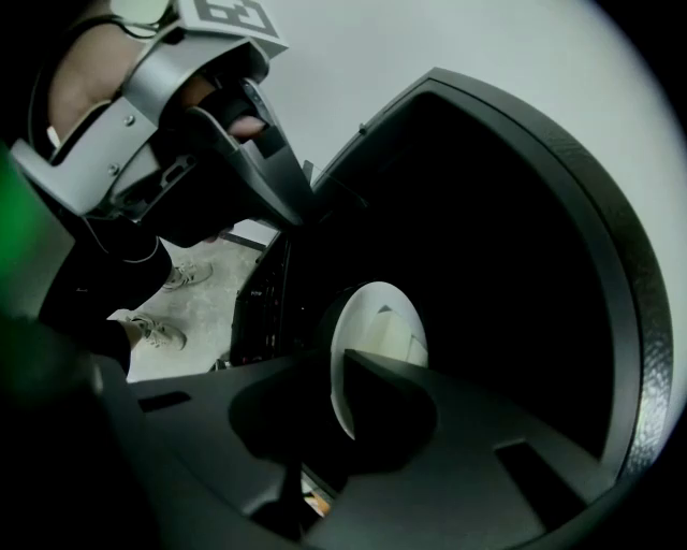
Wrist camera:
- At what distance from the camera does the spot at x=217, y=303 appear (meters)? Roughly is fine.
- Maybe 0.72 m.
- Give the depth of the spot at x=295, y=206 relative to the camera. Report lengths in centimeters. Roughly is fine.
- It's roughly 10 cm from the lens.
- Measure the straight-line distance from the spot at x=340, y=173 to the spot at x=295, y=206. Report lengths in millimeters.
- Looks like 118 mm.
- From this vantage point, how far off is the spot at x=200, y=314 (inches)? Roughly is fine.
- 26 in, roughly.
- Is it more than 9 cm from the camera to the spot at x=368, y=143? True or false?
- True.
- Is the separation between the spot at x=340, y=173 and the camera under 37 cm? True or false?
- True.
